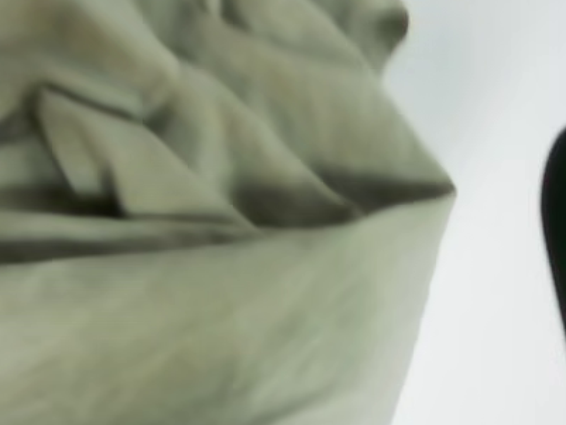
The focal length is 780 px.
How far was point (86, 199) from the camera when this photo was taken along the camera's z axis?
291 mm

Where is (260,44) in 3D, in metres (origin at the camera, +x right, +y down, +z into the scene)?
(-0.011, -0.074, 0.341)

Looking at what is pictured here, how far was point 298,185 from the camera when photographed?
324mm

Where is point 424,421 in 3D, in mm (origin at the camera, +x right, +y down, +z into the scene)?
(57, 86, 322)

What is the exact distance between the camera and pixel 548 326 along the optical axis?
353 mm

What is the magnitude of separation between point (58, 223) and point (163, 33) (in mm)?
101

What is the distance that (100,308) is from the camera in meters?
0.252

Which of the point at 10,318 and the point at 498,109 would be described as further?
the point at 498,109

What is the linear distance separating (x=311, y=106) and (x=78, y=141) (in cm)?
10.4

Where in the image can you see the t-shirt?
(179, 314)

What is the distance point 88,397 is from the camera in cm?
25.4

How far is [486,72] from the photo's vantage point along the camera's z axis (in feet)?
1.286

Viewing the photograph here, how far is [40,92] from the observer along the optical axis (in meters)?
0.299

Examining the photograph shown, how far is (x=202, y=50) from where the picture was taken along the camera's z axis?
0.334m

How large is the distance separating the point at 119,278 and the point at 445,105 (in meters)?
0.192

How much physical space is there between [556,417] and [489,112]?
0.144m
